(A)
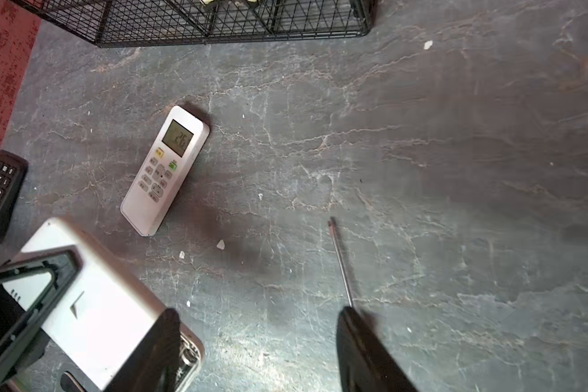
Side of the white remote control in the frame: left.
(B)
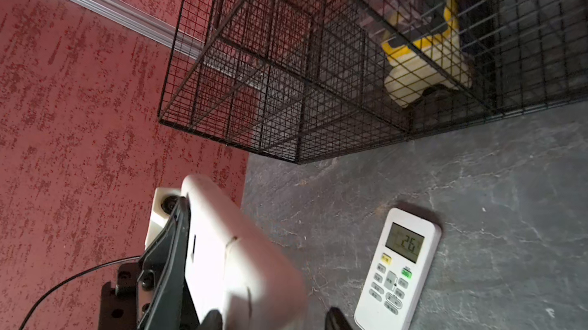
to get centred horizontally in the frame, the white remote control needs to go left.
